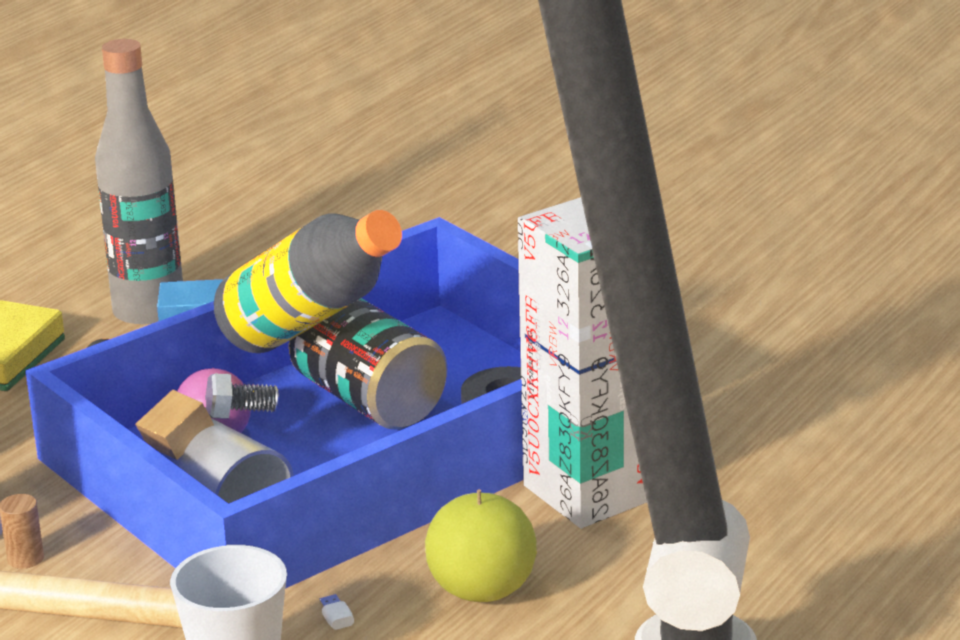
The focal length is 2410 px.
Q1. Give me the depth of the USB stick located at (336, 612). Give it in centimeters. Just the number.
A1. 158

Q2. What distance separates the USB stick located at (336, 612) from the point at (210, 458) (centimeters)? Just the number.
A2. 15

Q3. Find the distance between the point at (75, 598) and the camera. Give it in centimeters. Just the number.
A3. 159

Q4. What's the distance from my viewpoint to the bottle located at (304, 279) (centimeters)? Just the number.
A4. 171

